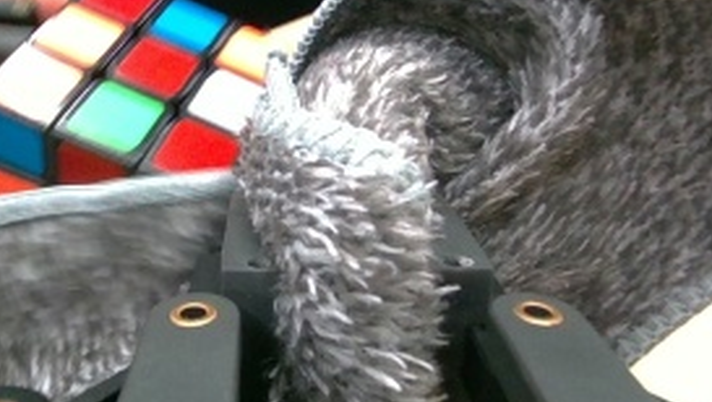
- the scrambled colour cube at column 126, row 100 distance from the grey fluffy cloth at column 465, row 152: 9.0 centimetres
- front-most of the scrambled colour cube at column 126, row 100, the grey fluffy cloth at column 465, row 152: the grey fluffy cloth
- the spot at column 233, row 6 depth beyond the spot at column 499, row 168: 111.8 centimetres
